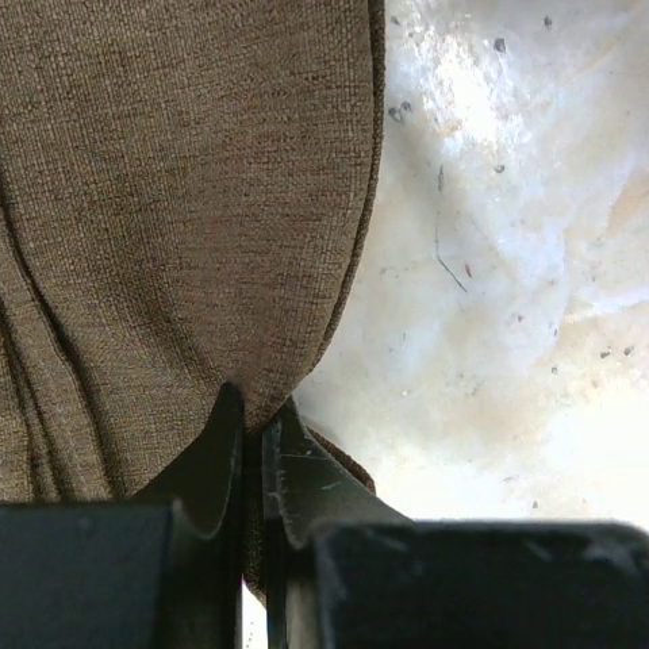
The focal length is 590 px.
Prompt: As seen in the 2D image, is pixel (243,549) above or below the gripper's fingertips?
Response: Below

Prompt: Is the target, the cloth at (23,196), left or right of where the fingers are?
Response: Left

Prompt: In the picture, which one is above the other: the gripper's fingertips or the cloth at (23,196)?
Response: The cloth at (23,196)

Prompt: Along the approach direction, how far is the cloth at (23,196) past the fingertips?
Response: Approx. 0.9 in

